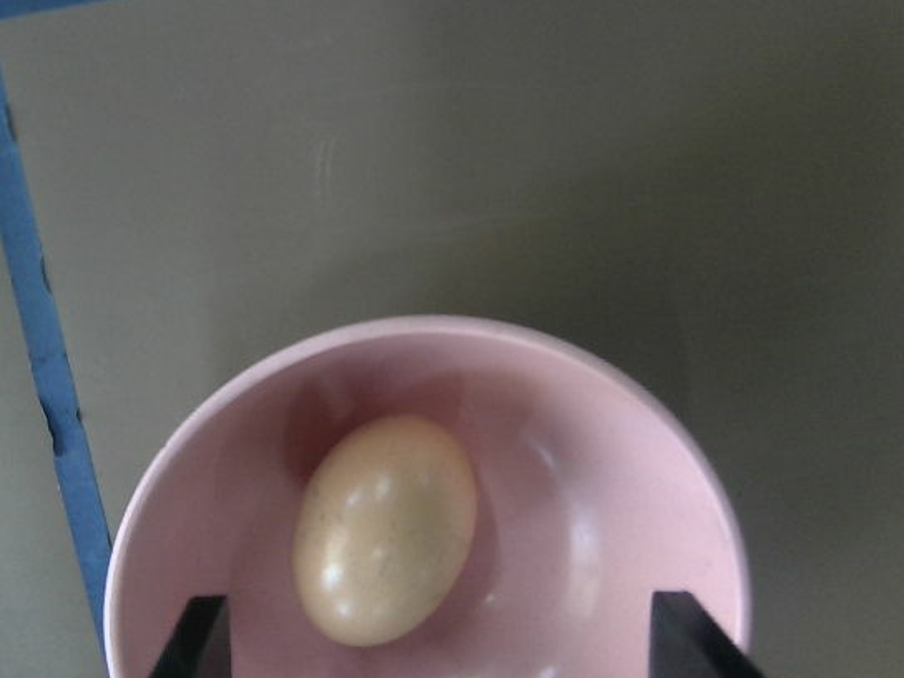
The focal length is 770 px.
- Is the small pink bowl seen at (602, 506) closer to the left or right edge of the photo?
- Right.
- If the small pink bowl seen at (602, 506) were pushed sideways toward the image's middle, would it go left or right?
- Left.
